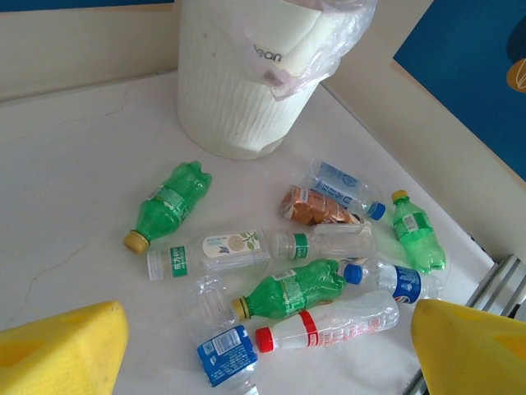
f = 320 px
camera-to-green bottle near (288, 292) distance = 43 centimetres.
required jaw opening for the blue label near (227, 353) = 6 centimetres.
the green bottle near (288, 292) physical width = 6 centimetres.
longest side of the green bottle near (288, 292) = 15 centimetres.
